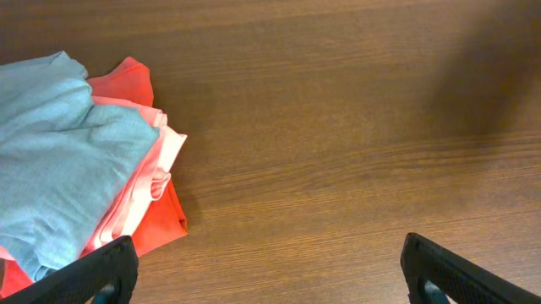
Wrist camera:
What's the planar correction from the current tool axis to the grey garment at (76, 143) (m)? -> 0.169m to the left, then 0.025m down.
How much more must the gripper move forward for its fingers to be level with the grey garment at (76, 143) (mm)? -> About 145mm.
